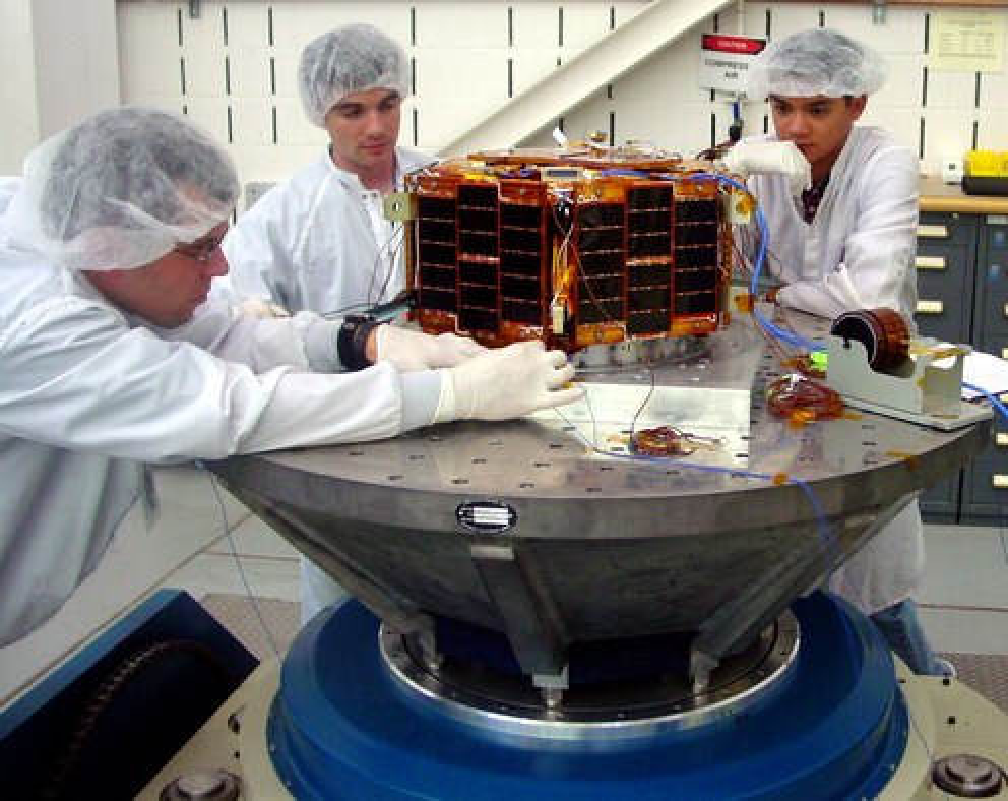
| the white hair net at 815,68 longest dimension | 0.27 metres |
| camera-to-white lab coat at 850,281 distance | 3.44 metres |
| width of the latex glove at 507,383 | 0.10 metres |
